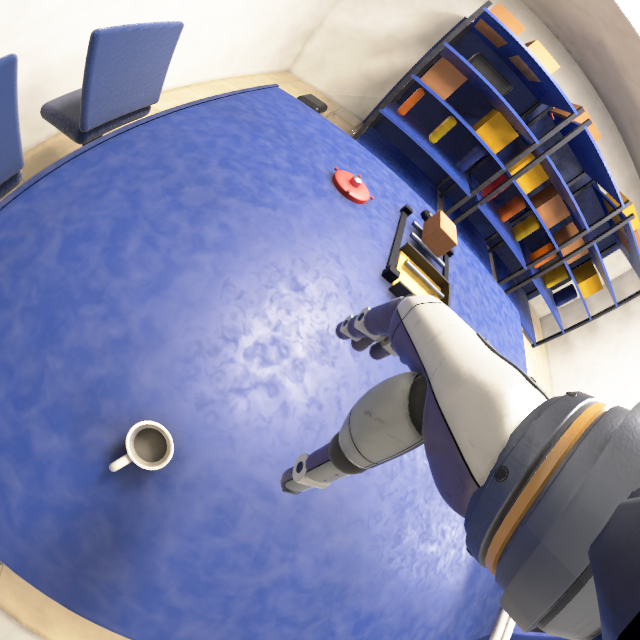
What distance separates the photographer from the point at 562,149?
8.302 ft

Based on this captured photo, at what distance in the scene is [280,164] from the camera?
725mm

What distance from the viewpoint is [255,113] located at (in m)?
0.79

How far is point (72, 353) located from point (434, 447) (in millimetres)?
449

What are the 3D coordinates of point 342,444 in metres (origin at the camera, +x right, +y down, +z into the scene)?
(0.009, 0.052, 0.112)

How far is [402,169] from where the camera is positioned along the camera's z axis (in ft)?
10.63

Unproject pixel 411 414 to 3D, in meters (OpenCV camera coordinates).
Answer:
(0.031, 0.032, 0.091)

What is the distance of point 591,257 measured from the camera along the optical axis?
10.576ft

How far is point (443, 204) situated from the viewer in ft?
11.85

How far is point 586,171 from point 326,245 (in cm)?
456.3

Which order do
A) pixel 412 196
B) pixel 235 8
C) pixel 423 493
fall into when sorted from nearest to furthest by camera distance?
pixel 423 493, pixel 412 196, pixel 235 8

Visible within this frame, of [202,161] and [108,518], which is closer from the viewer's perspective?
[108,518]

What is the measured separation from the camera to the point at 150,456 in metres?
0.31

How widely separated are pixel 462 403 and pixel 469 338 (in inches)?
1.26

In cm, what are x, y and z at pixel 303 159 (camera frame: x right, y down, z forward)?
(-5.2, -50.1, 79.9)

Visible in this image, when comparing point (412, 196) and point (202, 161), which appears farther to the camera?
point (412, 196)

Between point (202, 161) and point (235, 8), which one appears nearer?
point (202, 161)

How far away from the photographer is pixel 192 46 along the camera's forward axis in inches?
58.07

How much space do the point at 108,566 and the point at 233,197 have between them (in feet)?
2.35

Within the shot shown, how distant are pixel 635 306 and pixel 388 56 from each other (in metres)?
5.72

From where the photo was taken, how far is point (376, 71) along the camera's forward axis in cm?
295.5

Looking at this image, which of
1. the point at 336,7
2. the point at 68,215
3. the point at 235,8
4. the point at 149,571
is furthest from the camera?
the point at 336,7

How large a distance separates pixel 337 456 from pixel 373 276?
65.1 cm
